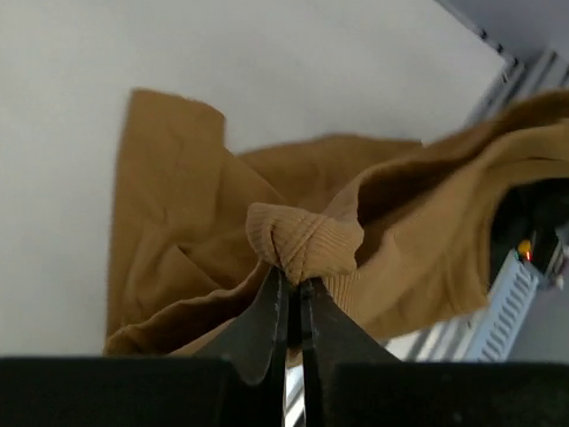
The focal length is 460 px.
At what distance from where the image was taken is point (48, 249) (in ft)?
1.184

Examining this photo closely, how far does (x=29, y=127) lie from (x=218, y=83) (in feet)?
0.567

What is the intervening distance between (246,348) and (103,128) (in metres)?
0.373

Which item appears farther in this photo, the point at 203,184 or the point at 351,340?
the point at 203,184

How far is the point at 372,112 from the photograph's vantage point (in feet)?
1.652

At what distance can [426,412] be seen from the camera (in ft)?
0.119

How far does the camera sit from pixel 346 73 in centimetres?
51.3

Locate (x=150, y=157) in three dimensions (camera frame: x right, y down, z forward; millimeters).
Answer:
(-115, -48, 402)

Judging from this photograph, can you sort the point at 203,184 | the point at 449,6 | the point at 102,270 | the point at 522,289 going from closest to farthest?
the point at 102,270 → the point at 203,184 → the point at 522,289 → the point at 449,6

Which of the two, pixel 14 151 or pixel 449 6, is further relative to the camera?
pixel 449 6

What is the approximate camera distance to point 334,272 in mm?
142

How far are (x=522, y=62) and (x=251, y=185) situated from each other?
1.563ft

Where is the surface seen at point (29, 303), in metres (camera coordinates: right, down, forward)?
(-0.188, 0.067, 0.344)

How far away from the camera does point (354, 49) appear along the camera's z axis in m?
0.530

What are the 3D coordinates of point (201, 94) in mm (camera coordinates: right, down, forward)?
(-80, -115, 450)

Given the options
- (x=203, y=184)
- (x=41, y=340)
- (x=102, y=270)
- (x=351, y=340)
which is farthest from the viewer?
(x=203, y=184)

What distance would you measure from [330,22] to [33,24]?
306 mm

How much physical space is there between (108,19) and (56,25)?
46 millimetres

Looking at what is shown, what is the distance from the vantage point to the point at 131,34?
1.487 feet

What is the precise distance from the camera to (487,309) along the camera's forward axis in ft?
1.479

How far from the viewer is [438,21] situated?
59.2 centimetres

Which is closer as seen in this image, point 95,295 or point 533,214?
point 95,295

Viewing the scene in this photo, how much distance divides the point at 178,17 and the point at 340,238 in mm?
413
